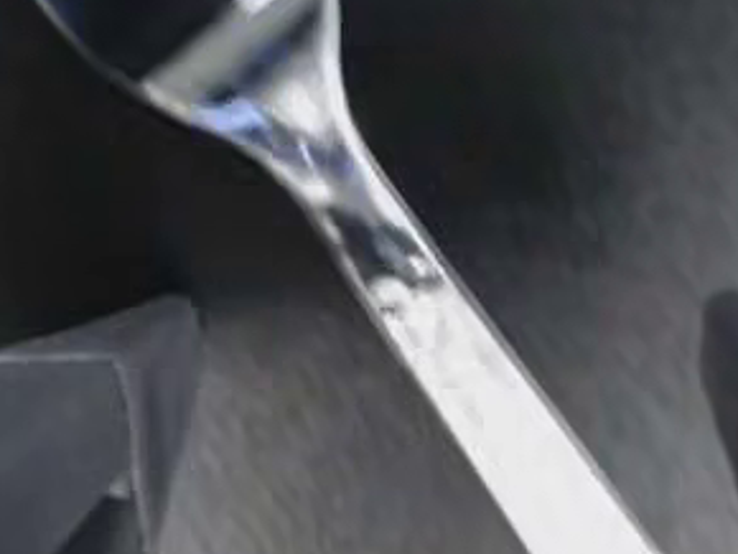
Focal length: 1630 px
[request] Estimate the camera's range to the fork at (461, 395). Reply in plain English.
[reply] 6.5 inches from the camera.
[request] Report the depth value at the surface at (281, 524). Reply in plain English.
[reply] Depth: 6.6 inches.
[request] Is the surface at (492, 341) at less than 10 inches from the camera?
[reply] Yes
